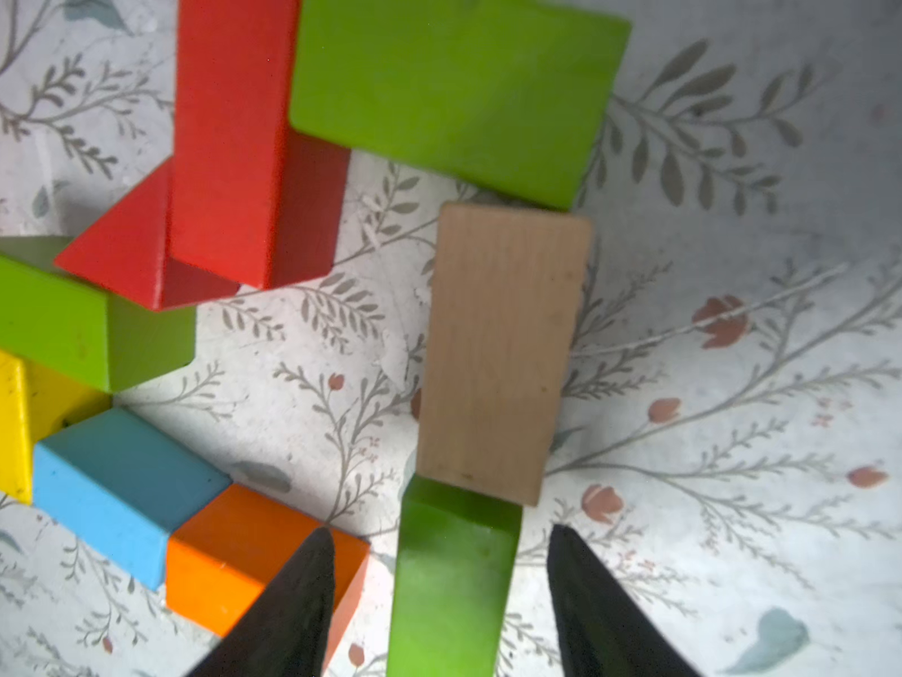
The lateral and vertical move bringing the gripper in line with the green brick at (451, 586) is 0 millimetres to the right and 9 millimetres down.
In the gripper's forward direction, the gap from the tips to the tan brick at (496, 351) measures 8 millimetres.
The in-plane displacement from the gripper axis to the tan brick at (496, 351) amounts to 10 millimetres to the right and 48 millimetres up.
